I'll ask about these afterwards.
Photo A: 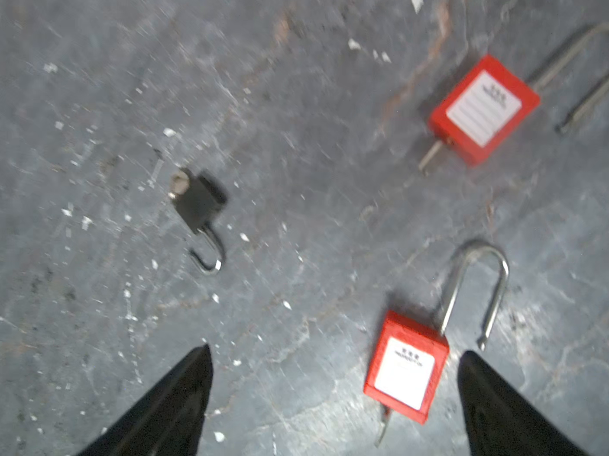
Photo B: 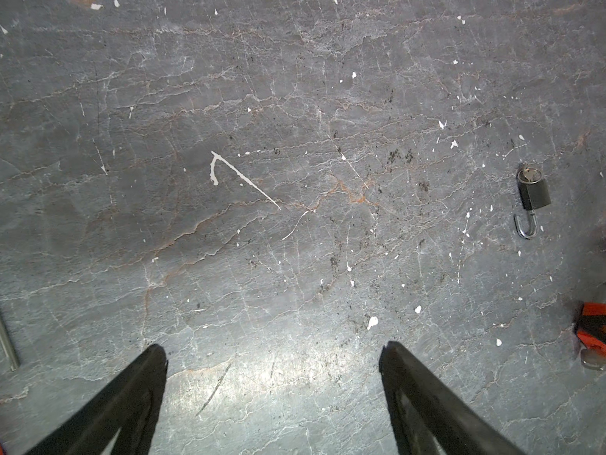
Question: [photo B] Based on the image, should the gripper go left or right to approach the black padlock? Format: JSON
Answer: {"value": "right"}

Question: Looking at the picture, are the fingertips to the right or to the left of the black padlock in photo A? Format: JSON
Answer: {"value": "right"}

